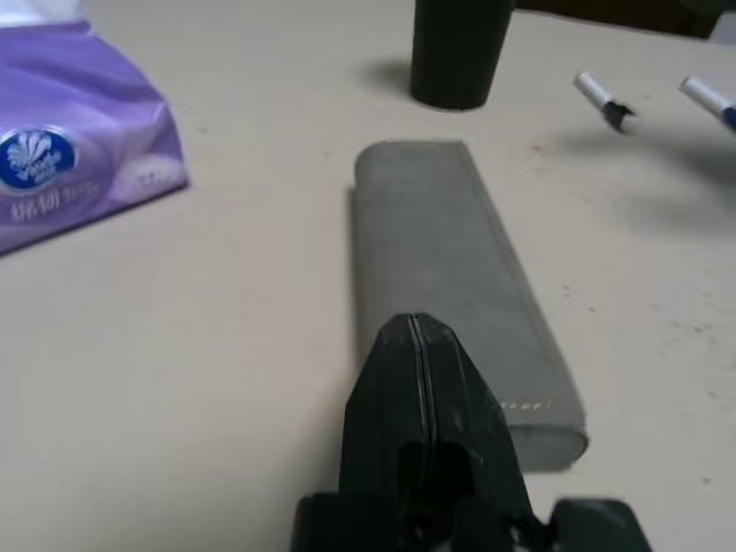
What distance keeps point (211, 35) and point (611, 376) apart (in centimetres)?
46.4

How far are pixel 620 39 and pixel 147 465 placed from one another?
61.8 centimetres

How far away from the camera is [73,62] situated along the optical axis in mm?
188

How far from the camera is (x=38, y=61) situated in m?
0.183

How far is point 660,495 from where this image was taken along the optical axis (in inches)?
5.02

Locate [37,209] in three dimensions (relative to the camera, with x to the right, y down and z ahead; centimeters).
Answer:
(-13.7, -2.9, 18.3)

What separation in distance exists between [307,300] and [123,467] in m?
0.082

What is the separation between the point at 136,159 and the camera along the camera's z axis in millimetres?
202

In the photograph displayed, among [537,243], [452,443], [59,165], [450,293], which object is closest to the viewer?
[452,443]

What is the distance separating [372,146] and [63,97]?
0.131 metres

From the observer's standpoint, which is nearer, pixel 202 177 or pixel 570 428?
pixel 570 428

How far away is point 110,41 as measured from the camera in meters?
0.408

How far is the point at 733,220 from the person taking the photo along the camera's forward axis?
23.8cm

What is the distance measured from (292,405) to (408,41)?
42.6cm

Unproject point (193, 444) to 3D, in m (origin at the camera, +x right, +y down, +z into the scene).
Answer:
(-0.052, 0.049, 0.132)

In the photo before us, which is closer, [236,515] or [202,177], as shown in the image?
[236,515]

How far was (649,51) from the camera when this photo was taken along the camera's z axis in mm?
481

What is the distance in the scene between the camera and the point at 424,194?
186mm

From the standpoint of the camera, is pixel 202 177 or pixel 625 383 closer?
pixel 625 383

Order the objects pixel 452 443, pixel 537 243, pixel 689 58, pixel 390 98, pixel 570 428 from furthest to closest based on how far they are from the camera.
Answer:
pixel 689 58 → pixel 390 98 → pixel 537 243 → pixel 570 428 → pixel 452 443

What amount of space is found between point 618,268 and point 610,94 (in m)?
0.211

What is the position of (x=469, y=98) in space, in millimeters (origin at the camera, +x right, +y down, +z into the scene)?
(72, -131, 322)

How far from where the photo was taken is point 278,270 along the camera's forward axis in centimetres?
19.0
